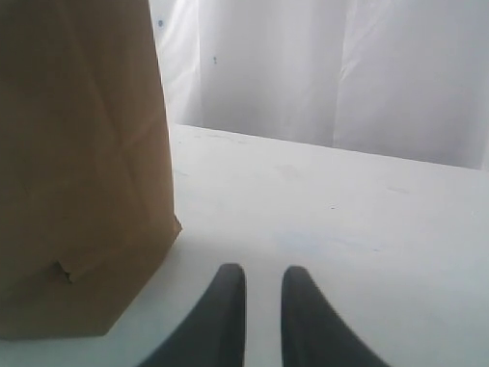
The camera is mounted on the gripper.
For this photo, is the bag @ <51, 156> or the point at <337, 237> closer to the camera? bag @ <51, 156>
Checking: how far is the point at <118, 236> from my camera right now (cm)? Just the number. 39.3
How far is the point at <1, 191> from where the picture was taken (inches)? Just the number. 12.4
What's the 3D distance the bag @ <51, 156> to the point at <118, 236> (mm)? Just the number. 94
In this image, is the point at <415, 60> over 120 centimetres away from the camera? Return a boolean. False
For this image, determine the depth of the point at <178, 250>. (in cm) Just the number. 47.6
